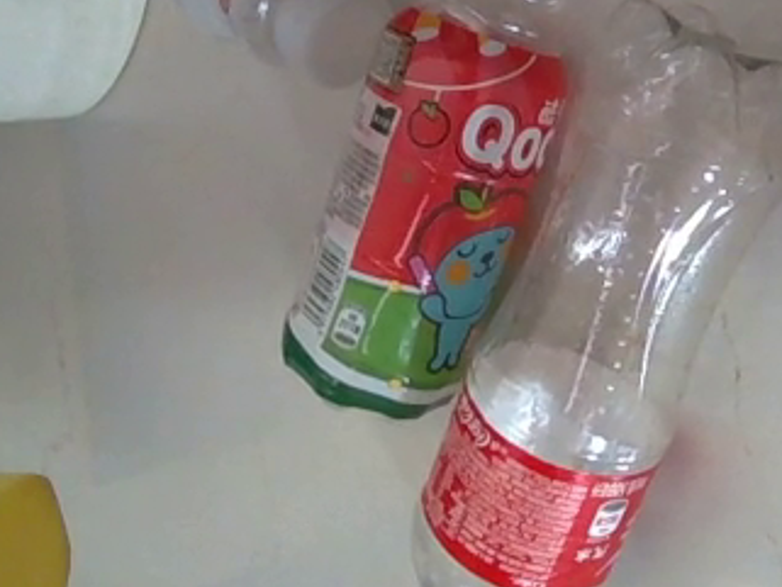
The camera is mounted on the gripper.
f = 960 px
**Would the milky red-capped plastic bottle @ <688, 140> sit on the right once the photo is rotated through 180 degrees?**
No.

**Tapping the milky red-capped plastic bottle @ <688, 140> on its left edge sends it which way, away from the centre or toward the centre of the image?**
Away from the centre.

